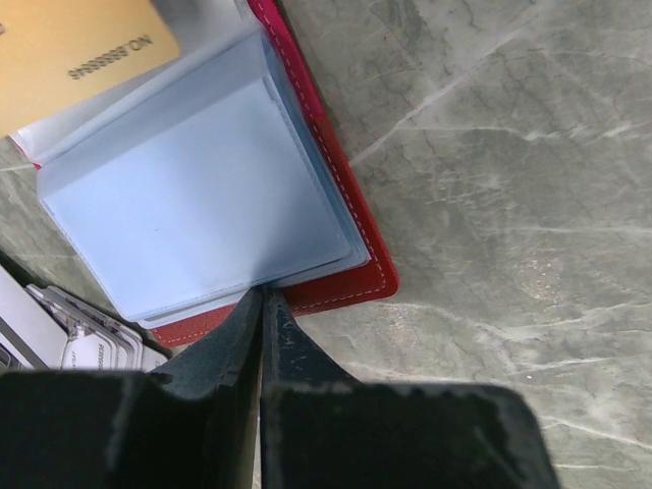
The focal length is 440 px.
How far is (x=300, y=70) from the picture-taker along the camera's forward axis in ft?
0.373

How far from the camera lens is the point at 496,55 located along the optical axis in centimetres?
10.4

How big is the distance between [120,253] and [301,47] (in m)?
0.085

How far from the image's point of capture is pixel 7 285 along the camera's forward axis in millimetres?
188

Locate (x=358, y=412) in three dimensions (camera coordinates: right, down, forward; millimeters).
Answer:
(2, 12, 33)

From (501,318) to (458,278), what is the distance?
0.057 ft

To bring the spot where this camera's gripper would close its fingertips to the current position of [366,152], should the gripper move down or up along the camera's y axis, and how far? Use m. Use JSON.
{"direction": "up", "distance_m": 0.044}

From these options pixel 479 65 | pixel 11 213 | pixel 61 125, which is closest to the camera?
pixel 479 65

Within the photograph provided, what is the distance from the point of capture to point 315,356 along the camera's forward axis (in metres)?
0.088

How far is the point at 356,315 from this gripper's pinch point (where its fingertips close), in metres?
0.031

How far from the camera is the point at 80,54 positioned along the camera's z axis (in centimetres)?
9.9

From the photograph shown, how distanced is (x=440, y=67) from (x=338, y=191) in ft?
0.129

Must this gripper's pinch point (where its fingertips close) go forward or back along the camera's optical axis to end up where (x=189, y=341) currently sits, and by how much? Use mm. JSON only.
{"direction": "forward", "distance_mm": 21}

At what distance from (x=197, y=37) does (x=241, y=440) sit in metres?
0.097

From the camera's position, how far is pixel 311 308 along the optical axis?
0.146 m

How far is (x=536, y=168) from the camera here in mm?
113

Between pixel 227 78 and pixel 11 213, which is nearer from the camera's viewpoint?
pixel 227 78

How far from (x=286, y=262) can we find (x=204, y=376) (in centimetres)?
6.1

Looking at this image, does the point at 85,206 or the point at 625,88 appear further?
the point at 85,206

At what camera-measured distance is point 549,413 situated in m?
0.144

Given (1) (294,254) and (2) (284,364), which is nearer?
(2) (284,364)

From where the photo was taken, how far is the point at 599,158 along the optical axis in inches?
4.26

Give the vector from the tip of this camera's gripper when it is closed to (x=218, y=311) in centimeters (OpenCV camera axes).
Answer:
(-1.7, 0.5, 0.2)

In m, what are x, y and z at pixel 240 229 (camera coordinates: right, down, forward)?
(-0.025, -0.004, 0.128)

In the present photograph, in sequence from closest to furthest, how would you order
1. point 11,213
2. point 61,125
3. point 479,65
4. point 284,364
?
point 284,364 < point 479,65 < point 61,125 < point 11,213

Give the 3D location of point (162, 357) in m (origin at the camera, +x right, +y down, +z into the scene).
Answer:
(-0.070, 0.049, 0.183)

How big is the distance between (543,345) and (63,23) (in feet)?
0.494
